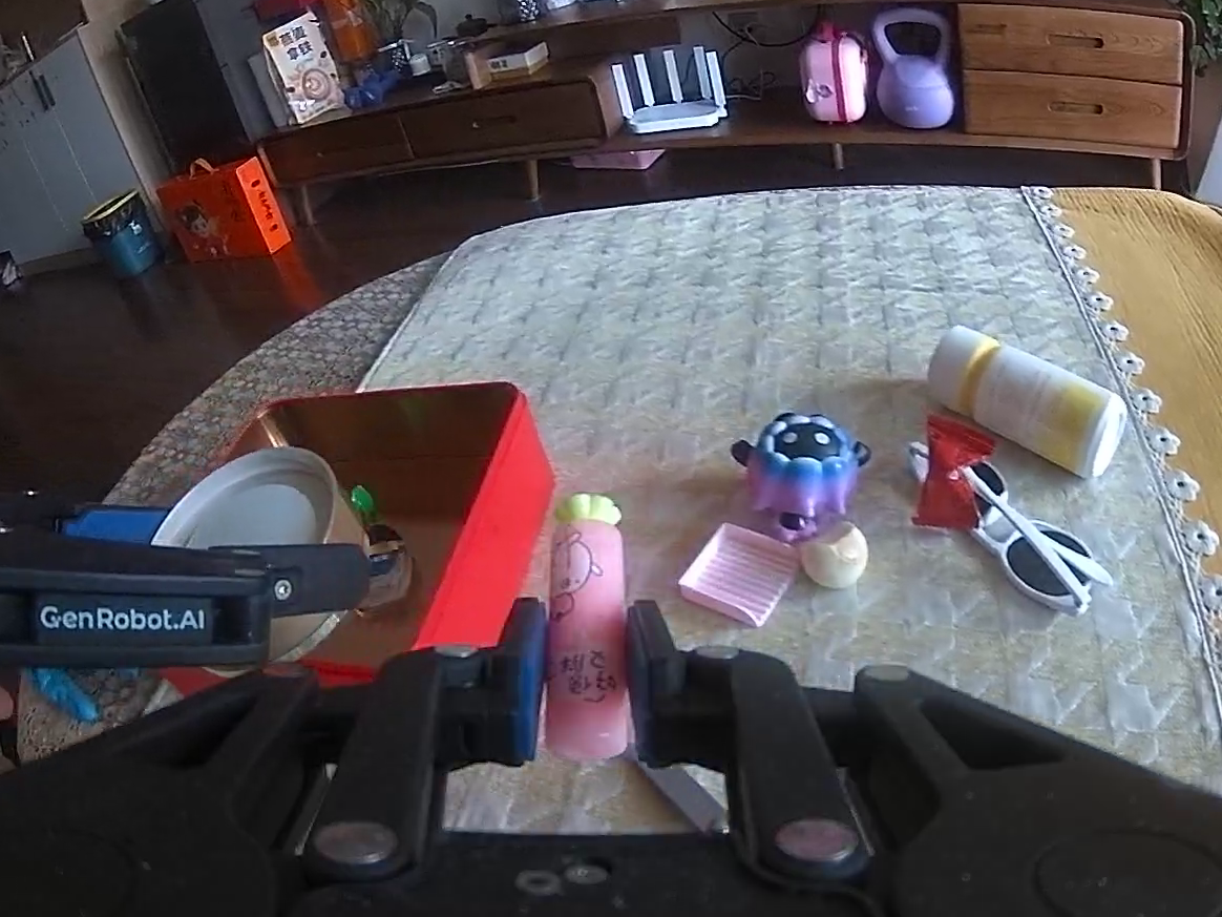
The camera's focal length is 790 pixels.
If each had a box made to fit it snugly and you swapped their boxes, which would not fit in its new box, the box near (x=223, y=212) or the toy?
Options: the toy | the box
the box
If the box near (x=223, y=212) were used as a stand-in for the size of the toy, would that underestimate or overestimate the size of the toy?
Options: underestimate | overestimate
overestimate
